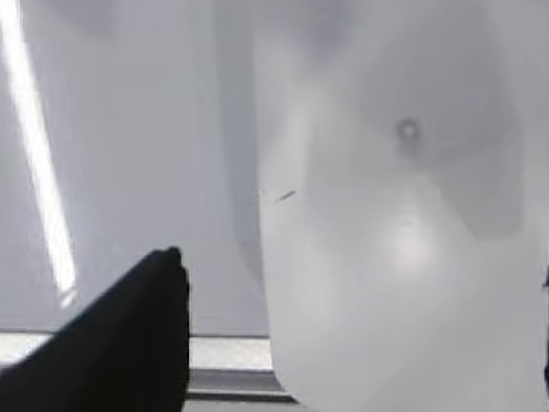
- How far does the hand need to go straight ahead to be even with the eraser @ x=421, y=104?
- 2.6 cm
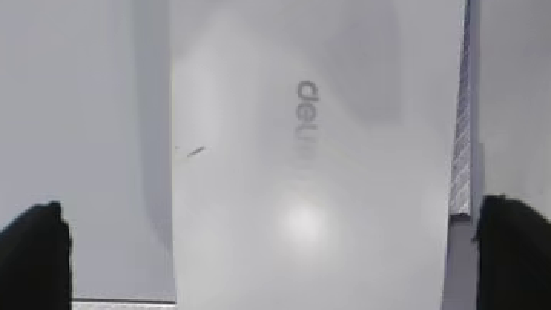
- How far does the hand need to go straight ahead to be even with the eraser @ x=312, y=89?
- 4.3 cm
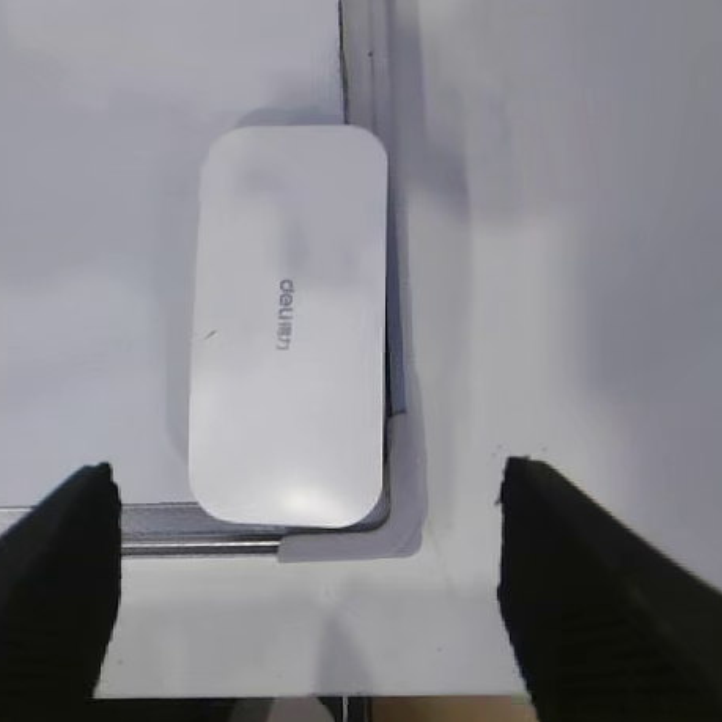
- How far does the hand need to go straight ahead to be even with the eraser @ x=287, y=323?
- 12.0 cm
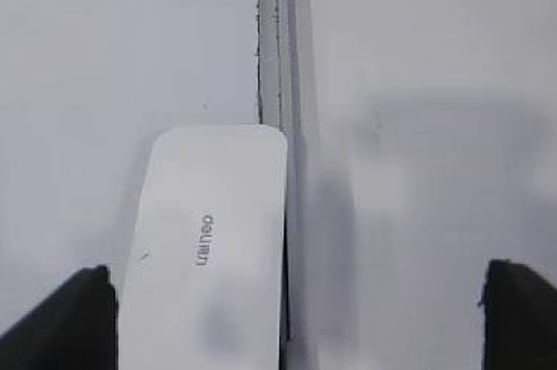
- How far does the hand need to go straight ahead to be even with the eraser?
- 13.4 cm
